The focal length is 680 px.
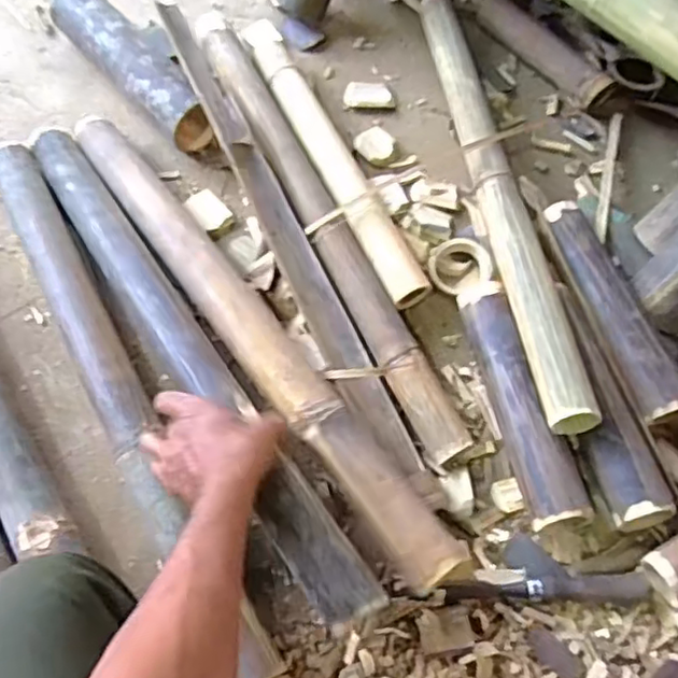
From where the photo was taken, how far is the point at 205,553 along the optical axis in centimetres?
43.9

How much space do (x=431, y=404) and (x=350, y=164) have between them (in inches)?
12.40

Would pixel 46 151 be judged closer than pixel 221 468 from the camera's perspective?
No

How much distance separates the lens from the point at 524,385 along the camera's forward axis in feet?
2.233

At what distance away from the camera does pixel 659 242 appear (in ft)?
2.564

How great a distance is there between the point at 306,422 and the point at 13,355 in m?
0.333

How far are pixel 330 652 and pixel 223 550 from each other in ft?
0.770

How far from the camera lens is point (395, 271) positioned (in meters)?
0.755

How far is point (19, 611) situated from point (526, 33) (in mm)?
910

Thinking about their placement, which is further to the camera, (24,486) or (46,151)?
(46,151)

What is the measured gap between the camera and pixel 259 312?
704 mm

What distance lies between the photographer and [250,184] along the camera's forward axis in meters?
0.765

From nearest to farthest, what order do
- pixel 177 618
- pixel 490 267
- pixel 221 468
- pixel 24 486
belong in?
pixel 177 618, pixel 221 468, pixel 24 486, pixel 490 267

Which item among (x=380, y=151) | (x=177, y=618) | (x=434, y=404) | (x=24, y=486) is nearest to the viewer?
(x=177, y=618)

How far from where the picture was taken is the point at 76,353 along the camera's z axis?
0.690 metres

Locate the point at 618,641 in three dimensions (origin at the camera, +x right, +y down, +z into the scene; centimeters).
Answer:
(25.7, 27.8, 62.9)

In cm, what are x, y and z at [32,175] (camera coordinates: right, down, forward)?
(-35.0, -18.6, 78.1)

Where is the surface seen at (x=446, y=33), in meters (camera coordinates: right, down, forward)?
(0.142, -0.403, 0.904)

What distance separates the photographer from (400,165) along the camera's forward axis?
87.2cm

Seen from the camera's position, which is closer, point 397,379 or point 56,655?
point 56,655

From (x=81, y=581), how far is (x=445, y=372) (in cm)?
44.9

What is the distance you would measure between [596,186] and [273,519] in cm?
57.9

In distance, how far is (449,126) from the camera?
0.902 meters
